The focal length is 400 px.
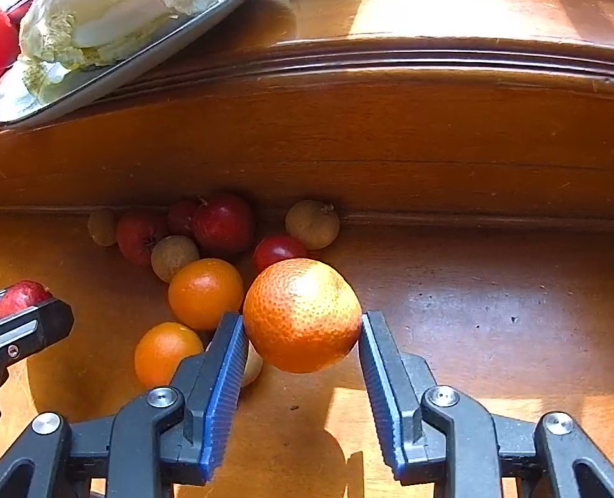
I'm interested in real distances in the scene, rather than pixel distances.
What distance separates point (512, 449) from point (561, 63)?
0.122m

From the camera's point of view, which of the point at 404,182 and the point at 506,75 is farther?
the point at 404,182

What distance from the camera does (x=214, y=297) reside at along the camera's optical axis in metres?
0.168

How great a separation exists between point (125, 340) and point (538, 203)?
0.732ft

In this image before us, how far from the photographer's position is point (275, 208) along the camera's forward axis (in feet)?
0.686

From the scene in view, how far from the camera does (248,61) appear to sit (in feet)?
0.465

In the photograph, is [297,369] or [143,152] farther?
[143,152]

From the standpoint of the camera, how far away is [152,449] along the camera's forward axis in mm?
65

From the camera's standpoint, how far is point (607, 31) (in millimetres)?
102

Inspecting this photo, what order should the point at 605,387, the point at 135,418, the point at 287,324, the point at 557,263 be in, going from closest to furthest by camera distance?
the point at 135,418 → the point at 287,324 → the point at 605,387 → the point at 557,263

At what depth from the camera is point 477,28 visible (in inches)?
4.57

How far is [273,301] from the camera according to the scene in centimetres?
10.9

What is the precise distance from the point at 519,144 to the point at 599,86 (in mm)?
42

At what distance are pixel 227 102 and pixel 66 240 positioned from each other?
187 millimetres

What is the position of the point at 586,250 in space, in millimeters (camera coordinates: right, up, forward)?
(138, -3, 160)

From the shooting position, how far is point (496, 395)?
141mm

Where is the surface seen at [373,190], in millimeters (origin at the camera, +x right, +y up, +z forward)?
(31, 27, 181)

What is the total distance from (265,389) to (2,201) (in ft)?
1.041

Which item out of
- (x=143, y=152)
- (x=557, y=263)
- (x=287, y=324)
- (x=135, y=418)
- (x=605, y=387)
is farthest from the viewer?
(x=143, y=152)

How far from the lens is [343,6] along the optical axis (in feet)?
0.472

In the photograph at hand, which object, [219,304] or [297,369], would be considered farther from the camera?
[219,304]

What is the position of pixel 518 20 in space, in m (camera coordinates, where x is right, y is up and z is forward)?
(0.081, 0.085, 0.115)

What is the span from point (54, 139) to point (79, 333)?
118mm
